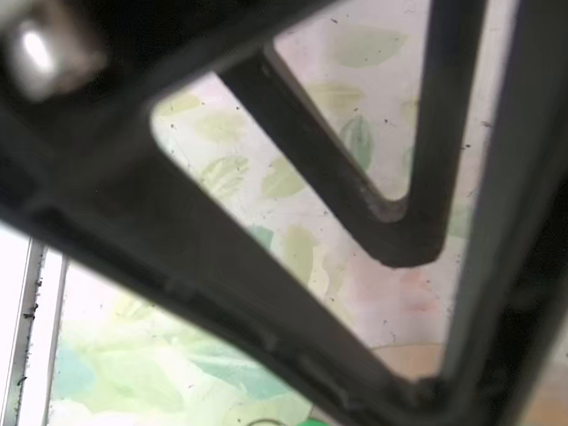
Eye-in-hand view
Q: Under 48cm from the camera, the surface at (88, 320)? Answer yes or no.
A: Yes.
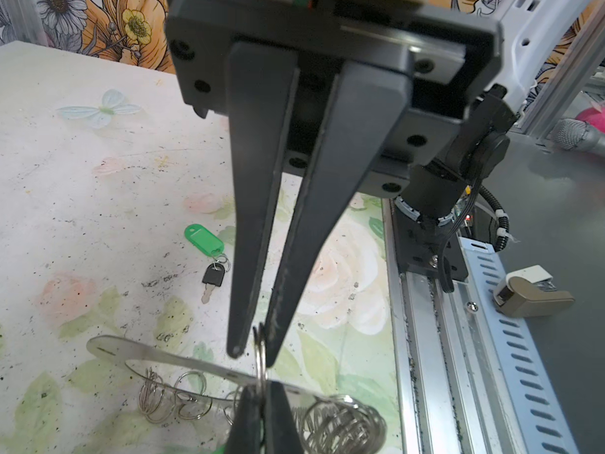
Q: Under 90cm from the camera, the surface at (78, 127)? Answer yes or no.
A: Yes.
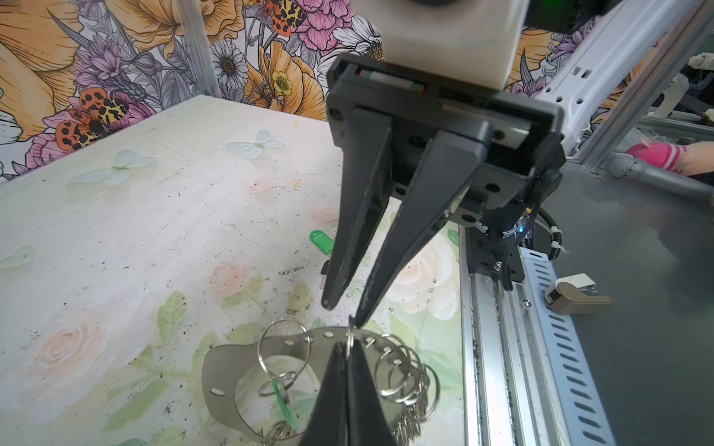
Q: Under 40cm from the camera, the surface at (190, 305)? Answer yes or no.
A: Yes.
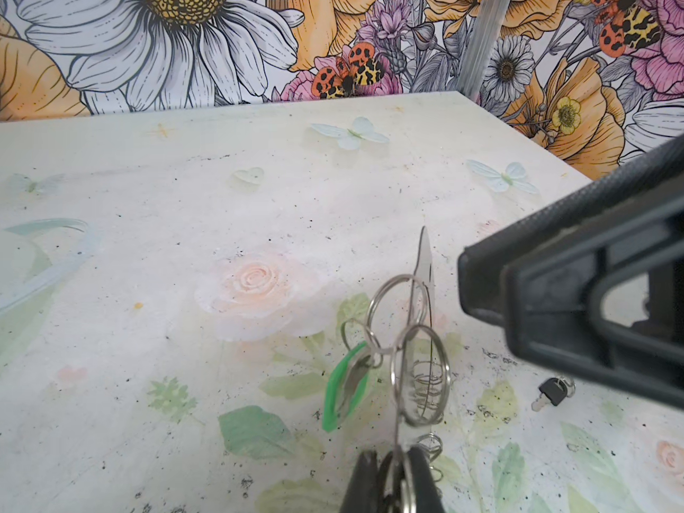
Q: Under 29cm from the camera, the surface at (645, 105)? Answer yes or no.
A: No.
